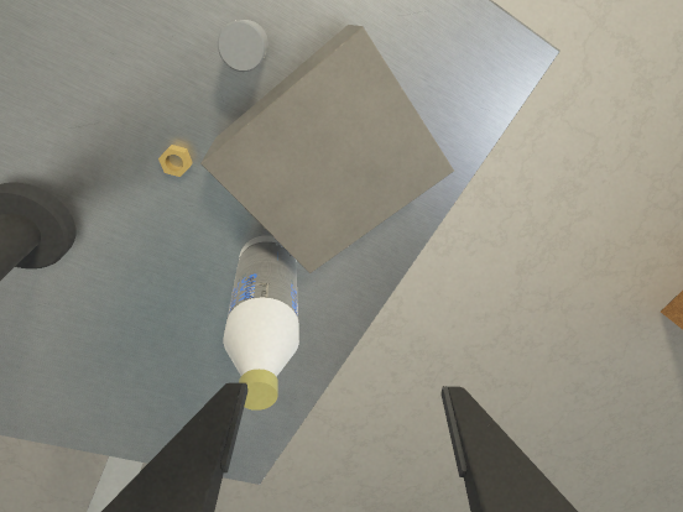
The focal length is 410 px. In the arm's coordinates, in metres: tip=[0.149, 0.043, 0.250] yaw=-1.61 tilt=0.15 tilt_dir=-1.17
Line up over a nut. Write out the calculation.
Nut: at (172, 168)
Spot straight below the gripper: (310, 168)
Error right in the picture ~ -0.133 m
Error up in the picture ~ -0.022 m
Picture right, in the arm's axes = (cos(yaw), sin(yaw)) = (cos(-1.61), sin(-1.61)) = (-0.039, -0.999)
Picture up, in the arm's axes = (-sin(yaw), cos(yaw)) = (0.999, -0.039)
Move = error right * picture right + error up * picture up = -0.133 * (-0.039, -0.999) + (-0.022) * (0.999, -0.039) = (-0.017, 0.134) m
New position = tip + move = (0.149, 0.043) + (-0.017, 0.134) = (0.132, 0.177) m
Length of the move = sqrt((-0.017)**2 + 0.134**2) = 0.135 m
Already lined up (within 0.02 m)? 0.135 >= 0.02, so no
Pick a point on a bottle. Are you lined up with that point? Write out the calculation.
Bottle: at (262, 318)
Spot straight below the gripper: (310, 168)
Error right in the picture ~ -0.046 m
Error up in the picture ~ -0.109 m
Picture right, in the arm's axes = (cos(yaw), sin(yaw)) = (cos(-1.61), sin(-1.61)) = (-0.039, -0.999)
Picture up, in the arm's axes = (-sin(yaw), cos(yaw)) = (0.999, -0.039)
Move = error right * picture right + error up * picture up = -0.046 * (-0.039, -0.999) + (-0.109) * (0.999, -0.039) = (-0.107, 0.050) m
New position = tip + move = (0.149, 0.043) + (-0.107, 0.050) = (0.042, 0.093) m
Length of the move = sqrt((-0.107)**2 + 0.050**2) = 0.118 m
Lined up (within 0.02 m)? 0.118 >= 0.02, so no
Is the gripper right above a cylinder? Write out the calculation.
Cylinder: at (243, 45)
Spot straight below the gripper: (310, 168)
Error right in the picture ~ -0.048 m
Error up in the picture ~ 0.092 m
Picture right, in the arm's axes = (cos(yaw), sin(yaw)) = (cos(-1.61), sin(-1.61)) = (-0.039, -0.999)
Picture up, in the arm's axes = (-sin(yaw), cos(yaw)) = (0.999, -0.039)
Move = error right * picture right + error up * picture up = -0.048 * (-0.039, -0.999) + 0.092 * (0.999, -0.039) = (0.094, 0.044) m
New position = tip + move = (0.149, 0.043) + (0.094, 0.044) = (0.243, 0.087) m
Length of the move = sqrt(0.094**2 + 0.044**2) = 0.104 m
Lined up (within 0.02 m)? 0.104 >= 0.02, so no
